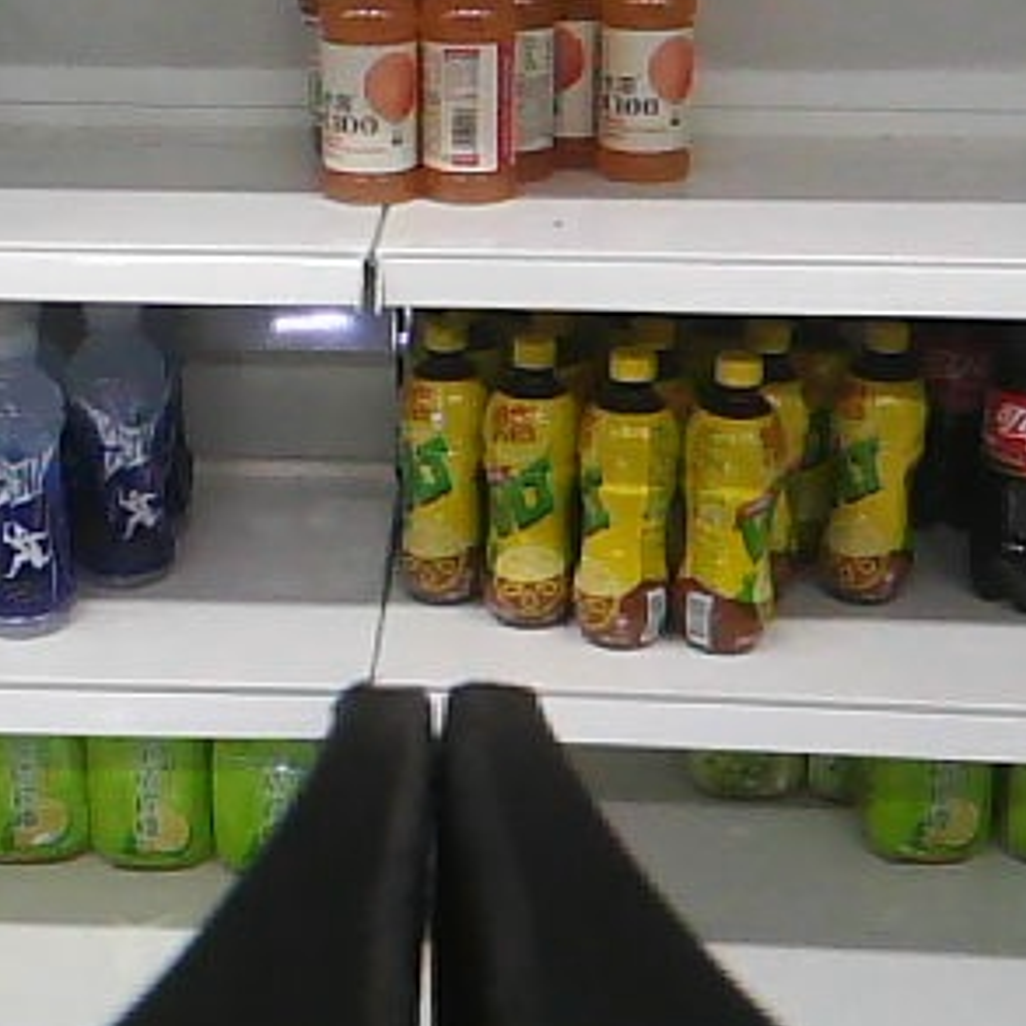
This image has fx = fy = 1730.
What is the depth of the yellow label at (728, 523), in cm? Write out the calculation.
Actual span ~ 11.8 cm
Edges: (724, 594), (736, 423)
Span in pixels = sqrt((736 - 724)**2 + (594 - 423)**2) = 171 px
Depth = focal length * actual span / span in pixels = 1730 * 11.8 / 171 = 119.4 cm
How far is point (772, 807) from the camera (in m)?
1.427
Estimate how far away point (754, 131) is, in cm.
132.3
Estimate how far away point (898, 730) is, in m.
1.104
